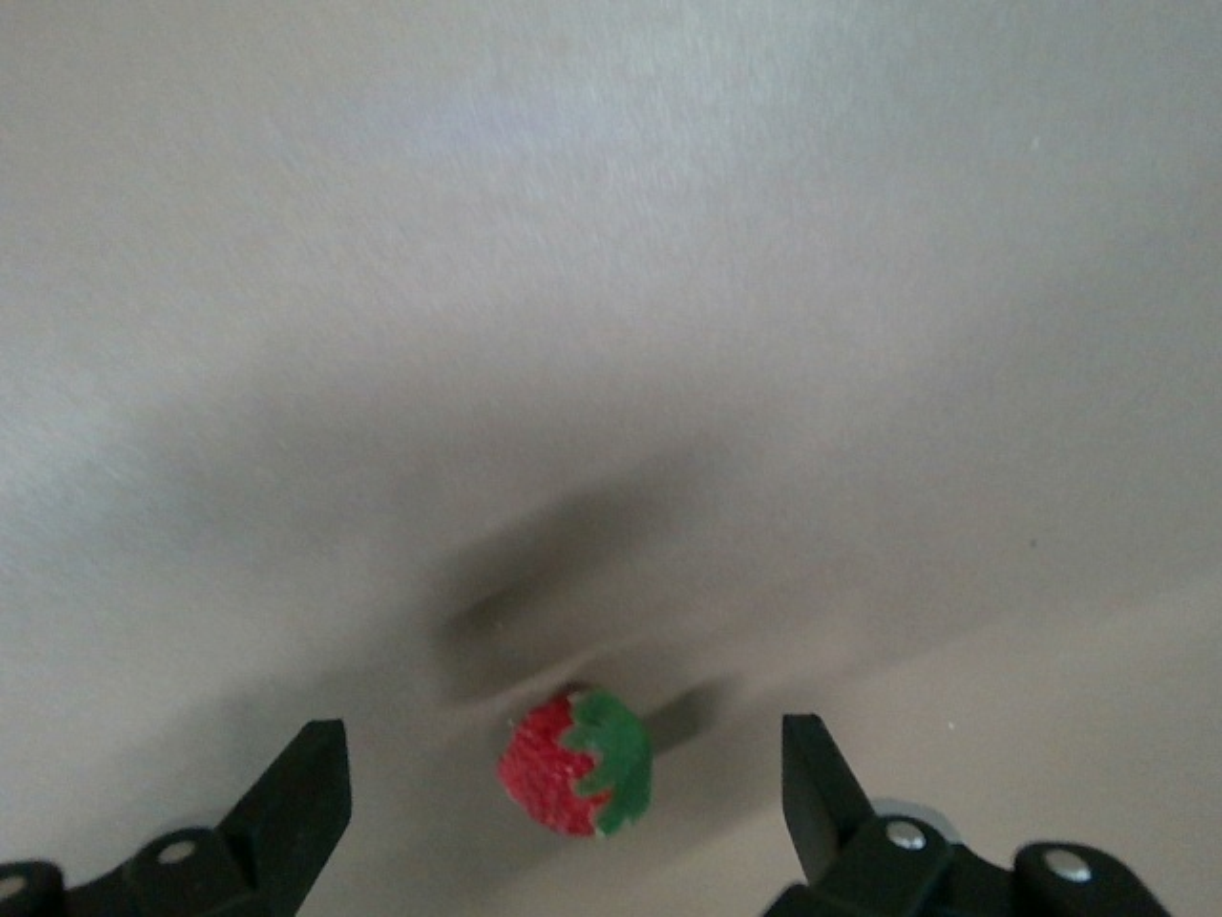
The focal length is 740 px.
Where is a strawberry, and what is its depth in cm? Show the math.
Position in the image: (575, 765)
Endpoints: (530, 713), (635, 818)
Size in the image = √((635 - 530)² + (818 - 713)²) = 148 px
Real size ≈ 3.4 cm
Distance from the camera = focal length · real size / size in the image = 740 · 3.4 / 148 = 17.0 cm
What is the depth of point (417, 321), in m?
0.16
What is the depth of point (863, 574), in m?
0.18
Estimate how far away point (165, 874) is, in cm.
9.9
